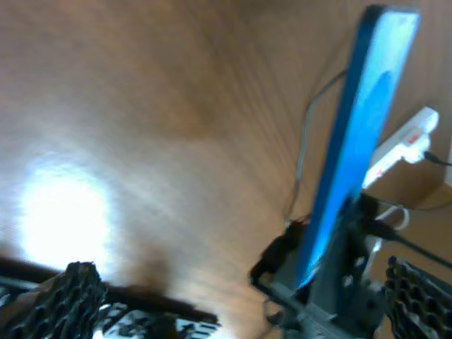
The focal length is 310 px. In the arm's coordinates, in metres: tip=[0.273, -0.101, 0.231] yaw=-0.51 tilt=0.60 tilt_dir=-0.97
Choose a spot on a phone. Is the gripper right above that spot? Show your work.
Phone: at (389, 24)
Spot straight below the gripper: (93, 44)
Gap right in the picture ≈ 0.095 m
Gap up in the picture ≈ 0.052 m
Picture right, in the arm's axes = (cos(yaw), sin(yaw)) = (cos(-0.51), sin(-0.51)) = (0.873, -0.488)
Picture up, in the arm's axes = (-sin(yaw), cos(yaw)) = (0.488, 0.873)
Move = gap right * picture right + gap up * picture up = 0.095 * (0.873, -0.488) + 0.052 * (0.488, 0.873) = (0.108, -0.001) m
Target = tip + move = (0.273, -0.101) + (0.108, -0.001) = (0.381, -0.102) m
Distance to move = sqrt(0.108^2 + (-0.001)^2) = 0.108 m
Lined up (within 0.02 m)? 0.108 >= 0.02, so no
